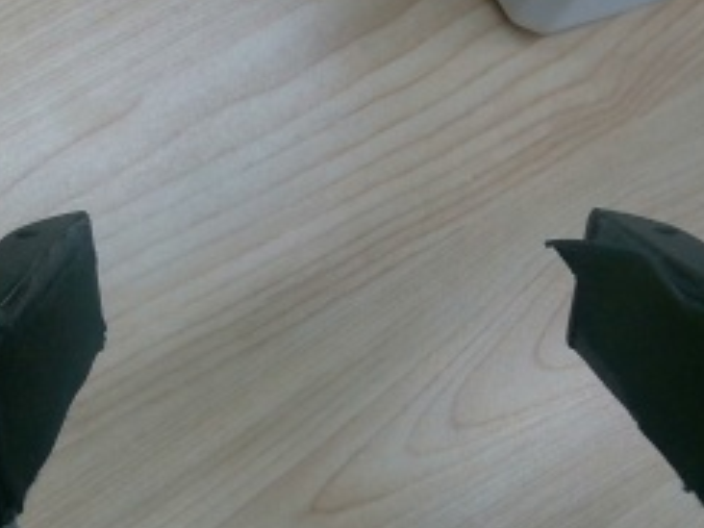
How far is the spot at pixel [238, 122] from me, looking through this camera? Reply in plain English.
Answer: The picture puts the spot at pixel [238, 122] at a depth of 7.3 in.
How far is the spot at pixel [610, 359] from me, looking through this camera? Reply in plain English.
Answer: The picture puts the spot at pixel [610, 359] at a depth of 3.8 in.
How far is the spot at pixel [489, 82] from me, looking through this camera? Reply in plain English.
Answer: The picture puts the spot at pixel [489, 82] at a depth of 7.8 in.
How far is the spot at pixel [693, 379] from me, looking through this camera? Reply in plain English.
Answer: The picture puts the spot at pixel [693, 379] at a depth of 3.2 in.
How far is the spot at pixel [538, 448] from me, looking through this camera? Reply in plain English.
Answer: The picture puts the spot at pixel [538, 448] at a depth of 7.2 in.
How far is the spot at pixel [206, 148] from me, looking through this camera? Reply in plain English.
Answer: The picture puts the spot at pixel [206, 148] at a depth of 7.2 in.
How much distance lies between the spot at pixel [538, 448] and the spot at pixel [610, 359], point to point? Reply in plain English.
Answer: The Euclidean distance from the spot at pixel [538, 448] to the spot at pixel [610, 359] measures 3.7 in.
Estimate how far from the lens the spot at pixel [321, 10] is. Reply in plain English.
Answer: In this image, the depth of the spot at pixel [321, 10] is roughly 7.7 in.
